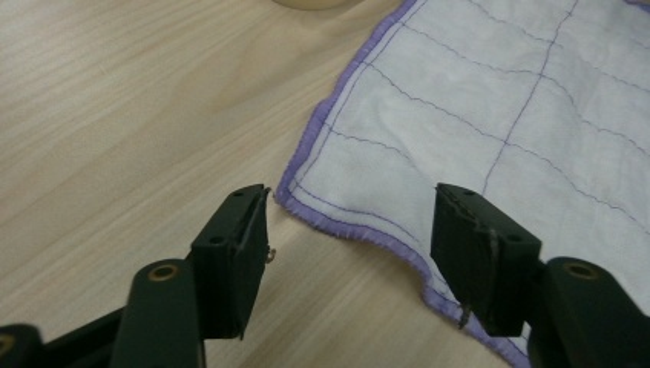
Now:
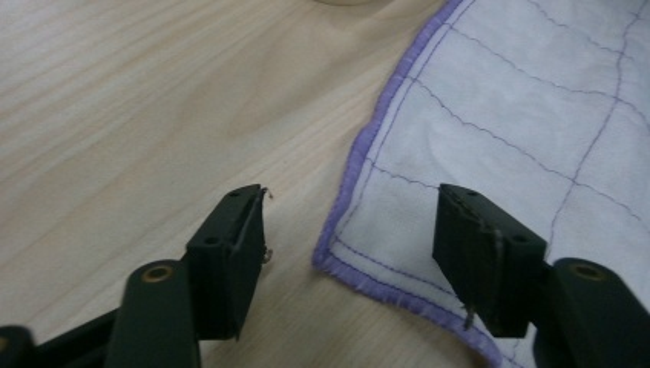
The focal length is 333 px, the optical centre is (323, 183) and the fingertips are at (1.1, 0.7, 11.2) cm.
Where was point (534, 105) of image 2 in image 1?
[472, 82]
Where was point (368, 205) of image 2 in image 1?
[325, 159]
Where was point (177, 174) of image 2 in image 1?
[169, 138]
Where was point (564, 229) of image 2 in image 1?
[497, 180]
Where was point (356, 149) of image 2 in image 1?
[315, 116]
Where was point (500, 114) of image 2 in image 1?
[443, 90]
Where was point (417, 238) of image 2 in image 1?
[366, 185]
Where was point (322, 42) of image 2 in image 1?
[293, 38]
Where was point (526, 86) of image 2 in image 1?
[467, 69]
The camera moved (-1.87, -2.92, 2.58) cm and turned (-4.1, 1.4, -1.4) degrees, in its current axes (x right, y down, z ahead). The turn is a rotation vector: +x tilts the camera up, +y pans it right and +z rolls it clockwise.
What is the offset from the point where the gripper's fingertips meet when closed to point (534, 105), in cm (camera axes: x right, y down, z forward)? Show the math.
Match in image 1: (472, 82)
Lens distortion: small
Without the rotation = (472, 82) rotated by (4.1, -1.4, 1.4) degrees = (469, 60)
Parallax in x = 469 − 534 = -65 px
Pixels from centre = 469 − 323 = 146 px
Depth = (focal length × move right − pixels from centre × move ahead) / parallax = (333 × (-1.87) − 146 × 2.58) / (-65) = (-622.71 − 376.68) / (-65) = -999.39 / (-65) = 15.4 cm
Right of the camera ≈ 9.9 cm
Down from the camera ≈ -3.7 cm
From the fingertips = (right, down, depth) − fingertips = (9.9, -3.7, 15.4) − (1.1, 0.7, 11.2) = (8.8, -4.4, 4.2) cm
Between the fingers? no
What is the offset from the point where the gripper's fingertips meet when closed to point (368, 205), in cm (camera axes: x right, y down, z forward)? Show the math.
Match in image 1: (325, 159)
Lens distortion: small
Without the rotation = (325, 159) rotated by (4.1, -1.4, 1.4) degrees = (318, 135)
Parallax in y = 135 − 205 = -70 px
Pixels from centre = 135 − 183 = -48 px
Depth = (focal length × move down − pixels from centre × move ahead) / parallax = (333 × (-2.92) − (-48) × 2.58) / (-70) = (-972.36 − (-123.84)) / (-70) = -848.52 / (-70) = 12.1 cm
Right of the camera = (x − centre x) × depth / focal length = (368 − 323) × 12.1 / 333 = 1.6 cm
Down from the camera = (y − centre y) × depth / focal length = (205 − 183) × 12.1 / 333 = 0.8 cm
From the fingertips = (right, down, depth) − fingertips = (1.6, 0.8, 12.1) − (1.1, 0.7, 11.2) = (0.5, 0.1, 0.9) cm
Between the fingers? maybe
